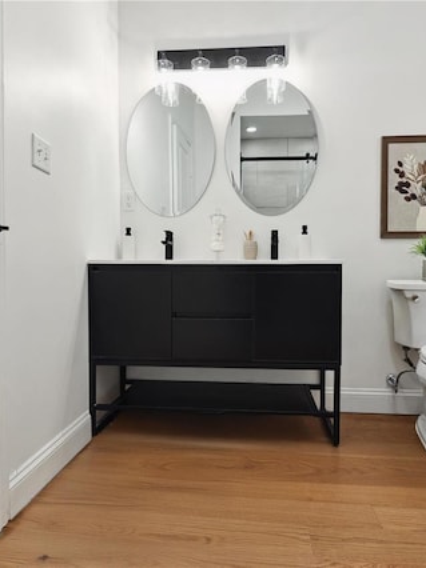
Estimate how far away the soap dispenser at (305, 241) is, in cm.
182.8
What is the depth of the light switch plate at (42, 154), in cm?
121.4
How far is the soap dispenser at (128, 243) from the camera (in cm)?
188.1
